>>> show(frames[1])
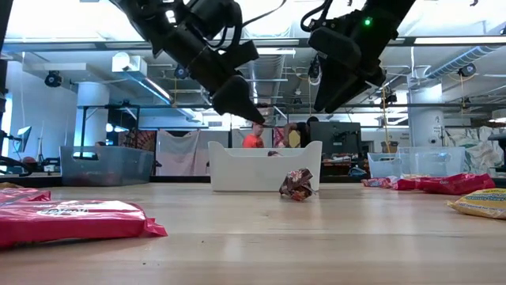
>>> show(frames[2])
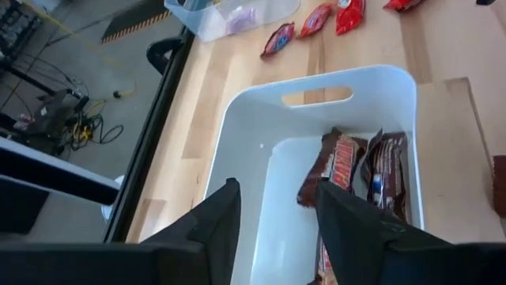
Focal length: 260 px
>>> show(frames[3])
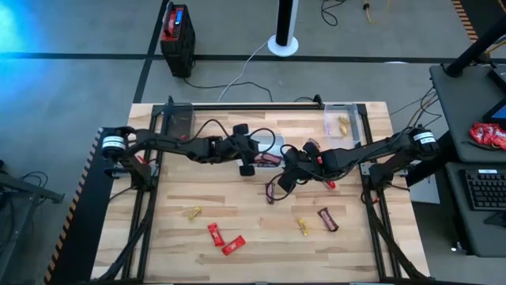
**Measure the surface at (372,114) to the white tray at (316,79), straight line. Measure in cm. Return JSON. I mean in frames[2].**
{"value_cm": 5.5}

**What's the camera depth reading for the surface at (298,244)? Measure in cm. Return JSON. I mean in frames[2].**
{"value_cm": 21.6}

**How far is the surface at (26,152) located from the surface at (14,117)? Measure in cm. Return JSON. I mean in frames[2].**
{"value_cm": 225.4}

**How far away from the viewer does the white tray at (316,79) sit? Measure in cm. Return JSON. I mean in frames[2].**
{"value_cm": 18.7}

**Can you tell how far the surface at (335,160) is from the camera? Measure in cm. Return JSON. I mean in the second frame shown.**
{"value_cm": 18.6}

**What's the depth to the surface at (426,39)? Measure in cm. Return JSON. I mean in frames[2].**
{"value_cm": 25.1}

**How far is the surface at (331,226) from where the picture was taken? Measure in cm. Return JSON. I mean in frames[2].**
{"value_cm": 8.7}

